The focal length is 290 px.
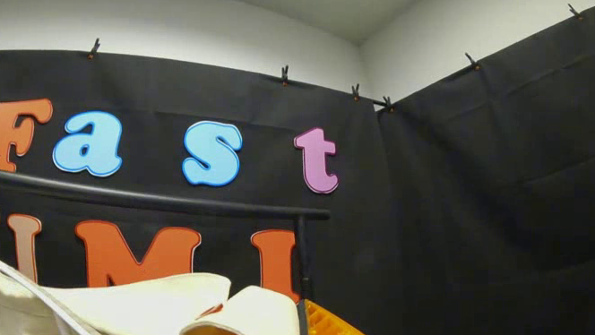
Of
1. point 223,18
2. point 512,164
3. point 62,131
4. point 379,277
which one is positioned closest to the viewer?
point 62,131

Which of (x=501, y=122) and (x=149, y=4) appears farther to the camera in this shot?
(x=149, y=4)

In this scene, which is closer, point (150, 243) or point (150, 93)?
point (150, 243)

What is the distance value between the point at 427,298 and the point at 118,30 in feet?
7.906

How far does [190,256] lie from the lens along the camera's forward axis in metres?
0.771

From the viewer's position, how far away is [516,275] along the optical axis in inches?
28.02

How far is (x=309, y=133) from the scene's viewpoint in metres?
1.198

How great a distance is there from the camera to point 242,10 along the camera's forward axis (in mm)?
2052

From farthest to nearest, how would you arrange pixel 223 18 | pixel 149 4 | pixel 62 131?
pixel 223 18, pixel 149 4, pixel 62 131

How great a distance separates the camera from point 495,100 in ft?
3.237

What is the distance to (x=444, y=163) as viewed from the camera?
1.144m

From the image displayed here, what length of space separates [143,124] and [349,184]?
854 mm

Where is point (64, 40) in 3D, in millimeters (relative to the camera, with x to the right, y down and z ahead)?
(-1450, -909, 1159)

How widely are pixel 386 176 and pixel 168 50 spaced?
1604 millimetres

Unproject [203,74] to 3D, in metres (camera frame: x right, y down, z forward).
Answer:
(-0.374, -0.424, 1.054)

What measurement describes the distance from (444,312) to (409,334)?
20.2cm

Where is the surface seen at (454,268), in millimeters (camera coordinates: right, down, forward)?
(623, 448, 943)

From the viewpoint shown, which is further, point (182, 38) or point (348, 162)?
point (182, 38)

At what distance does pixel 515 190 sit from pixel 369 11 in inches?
89.98

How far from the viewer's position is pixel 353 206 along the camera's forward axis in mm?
1166

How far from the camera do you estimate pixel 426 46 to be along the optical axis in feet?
6.244

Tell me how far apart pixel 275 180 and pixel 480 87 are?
3.403ft

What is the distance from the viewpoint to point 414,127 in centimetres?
134.8
